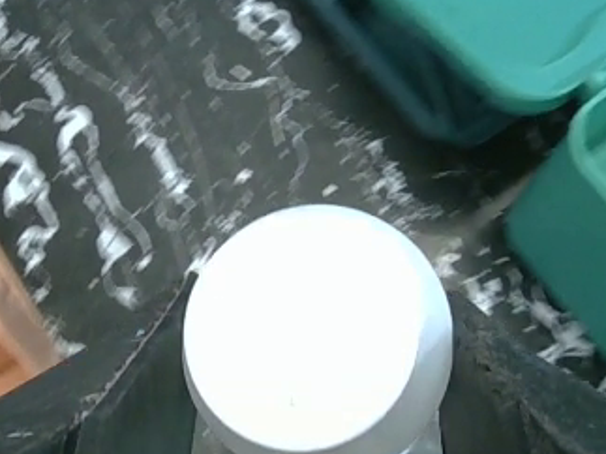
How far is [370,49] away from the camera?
1.341ft

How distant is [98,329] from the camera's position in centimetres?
38.9

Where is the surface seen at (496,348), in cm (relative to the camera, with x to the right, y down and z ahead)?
(2.8, 1.8, 10.8)

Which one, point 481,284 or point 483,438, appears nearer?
point 483,438

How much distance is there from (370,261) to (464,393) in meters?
0.025

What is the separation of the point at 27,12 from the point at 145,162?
0.403 ft

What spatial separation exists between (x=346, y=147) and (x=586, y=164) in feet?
0.529

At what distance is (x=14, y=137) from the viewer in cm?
41.8

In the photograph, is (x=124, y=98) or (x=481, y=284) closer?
(x=481, y=284)

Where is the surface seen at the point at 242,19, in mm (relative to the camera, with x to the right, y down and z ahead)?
(-36, -125, 443)

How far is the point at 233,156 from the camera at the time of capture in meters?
0.418

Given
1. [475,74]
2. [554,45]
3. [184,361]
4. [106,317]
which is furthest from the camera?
[106,317]

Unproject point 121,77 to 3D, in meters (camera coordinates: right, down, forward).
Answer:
(-0.106, -0.087, 0.430)

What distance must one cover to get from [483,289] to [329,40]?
17.3 cm

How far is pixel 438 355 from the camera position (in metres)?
0.119

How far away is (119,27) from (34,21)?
0.165 feet

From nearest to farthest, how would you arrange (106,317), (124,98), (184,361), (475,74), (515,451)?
(515,451) → (184,361) → (475,74) → (106,317) → (124,98)

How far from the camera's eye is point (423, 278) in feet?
0.401

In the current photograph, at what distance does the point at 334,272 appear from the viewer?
0.392 ft

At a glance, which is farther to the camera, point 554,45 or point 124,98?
point 124,98

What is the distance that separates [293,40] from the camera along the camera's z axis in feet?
1.443

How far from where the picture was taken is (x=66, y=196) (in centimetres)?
40.9

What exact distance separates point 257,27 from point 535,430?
39.5cm
